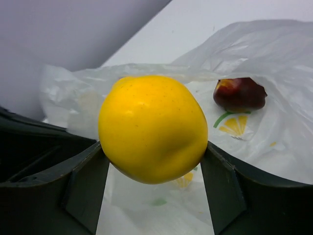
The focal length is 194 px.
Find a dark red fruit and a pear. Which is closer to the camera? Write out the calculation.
Dark red fruit: pixel (239, 93), depth ≈ 31.8 cm
Pear: pixel (151, 127), depth ≈ 9.7 cm
Comparison: 9.7 < 31.8
Closer: pear
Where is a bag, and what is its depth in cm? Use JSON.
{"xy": [274, 137], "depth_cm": 31.5}
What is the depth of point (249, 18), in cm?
45.9
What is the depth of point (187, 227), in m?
0.29
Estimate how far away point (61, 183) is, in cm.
7.3
